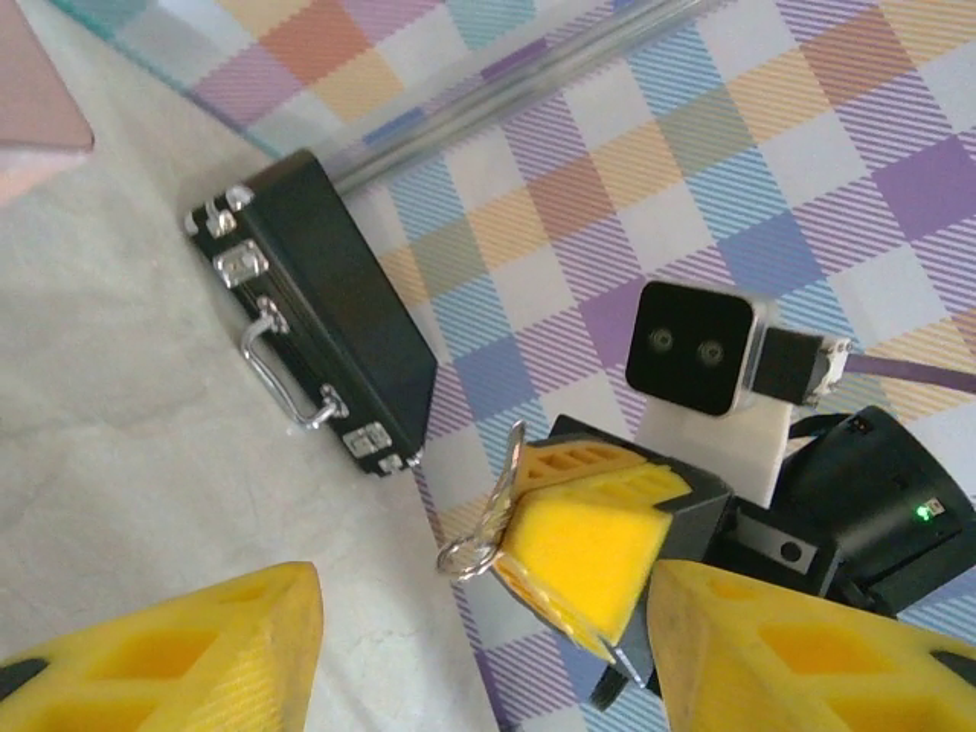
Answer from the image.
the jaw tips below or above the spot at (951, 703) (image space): above
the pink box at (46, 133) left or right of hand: left
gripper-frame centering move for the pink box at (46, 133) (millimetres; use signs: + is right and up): [-199, 50]
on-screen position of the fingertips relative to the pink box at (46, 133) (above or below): below
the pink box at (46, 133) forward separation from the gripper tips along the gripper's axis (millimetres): 224
